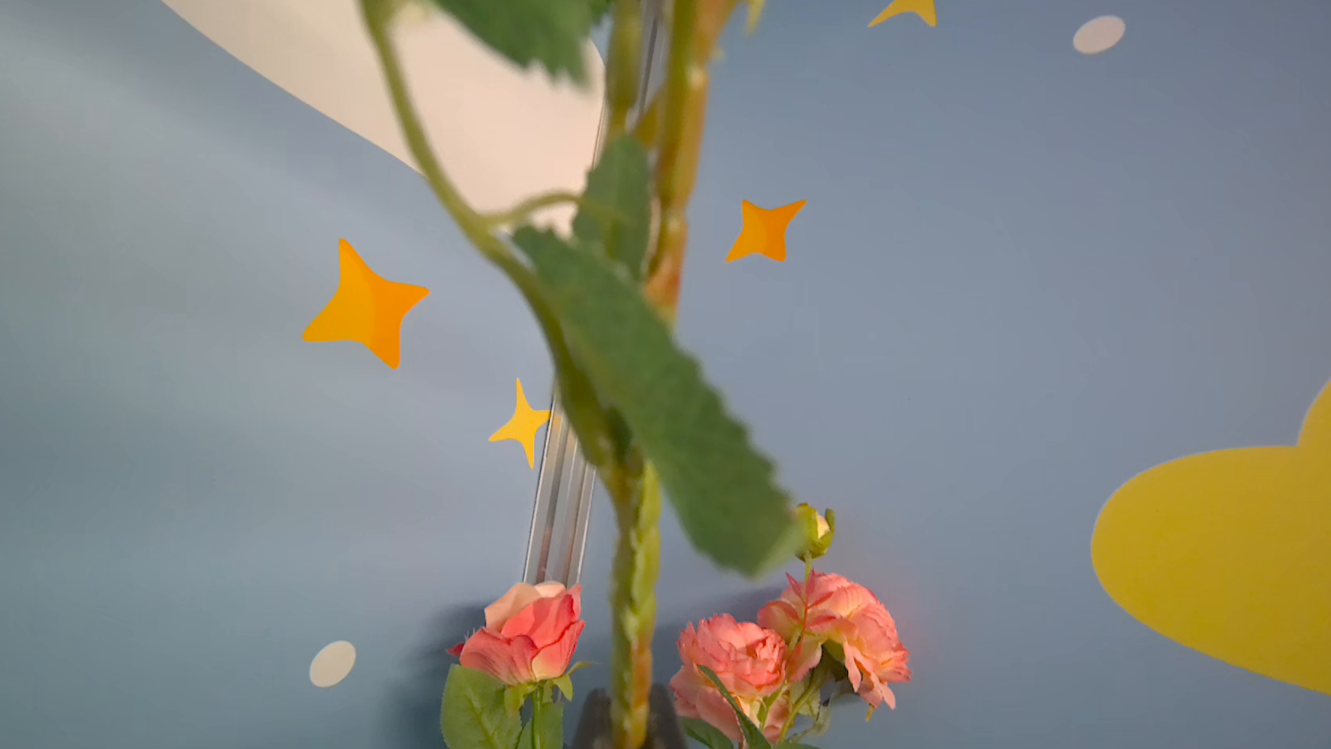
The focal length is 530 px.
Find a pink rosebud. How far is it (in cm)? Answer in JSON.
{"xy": [523, 647], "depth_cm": 31.5}
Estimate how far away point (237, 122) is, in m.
0.254
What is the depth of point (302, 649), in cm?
30.2
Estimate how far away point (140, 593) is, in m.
0.241
